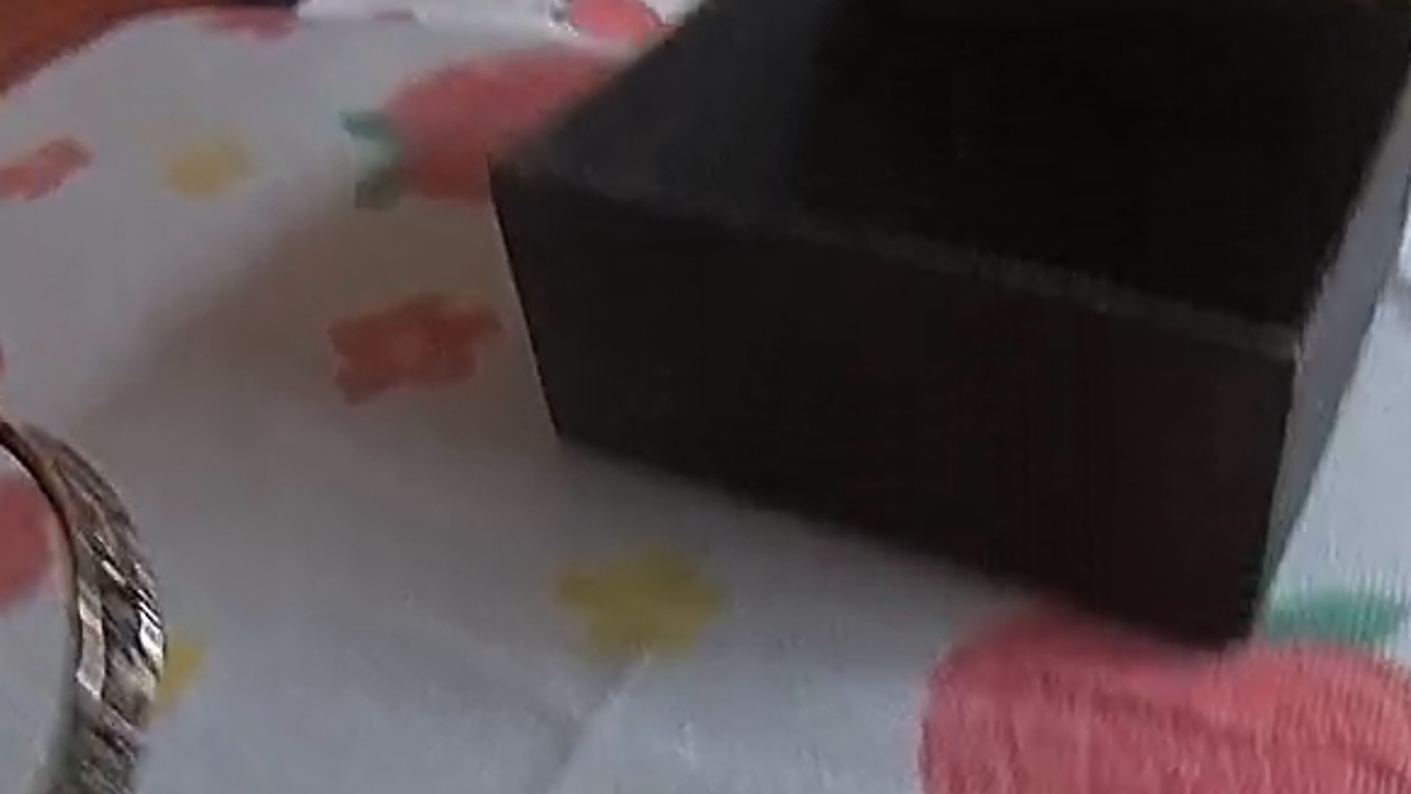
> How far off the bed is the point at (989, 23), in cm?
3.7
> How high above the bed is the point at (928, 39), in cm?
3.2
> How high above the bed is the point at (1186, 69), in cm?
3.6
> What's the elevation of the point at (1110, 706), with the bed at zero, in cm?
0.0
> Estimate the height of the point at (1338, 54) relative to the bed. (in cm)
4.6
